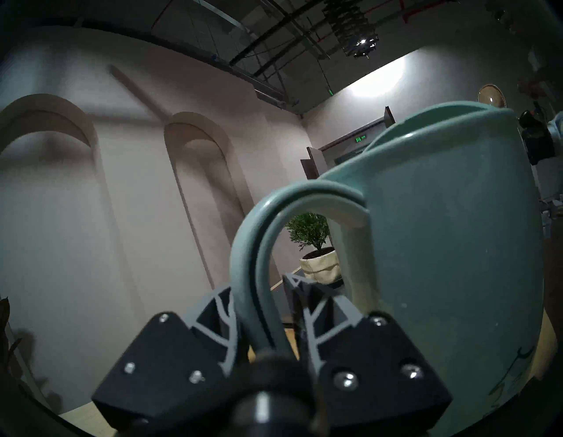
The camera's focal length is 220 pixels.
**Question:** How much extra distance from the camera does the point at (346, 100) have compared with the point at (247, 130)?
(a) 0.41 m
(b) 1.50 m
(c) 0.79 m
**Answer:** (b) 1.50 m

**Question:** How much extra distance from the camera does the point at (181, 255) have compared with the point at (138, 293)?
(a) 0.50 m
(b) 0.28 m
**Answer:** (b) 0.28 m

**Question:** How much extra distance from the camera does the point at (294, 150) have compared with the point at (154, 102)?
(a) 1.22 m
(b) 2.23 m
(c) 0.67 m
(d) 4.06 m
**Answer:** (b) 2.23 m

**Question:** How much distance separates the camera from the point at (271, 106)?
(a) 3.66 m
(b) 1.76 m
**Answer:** (a) 3.66 m

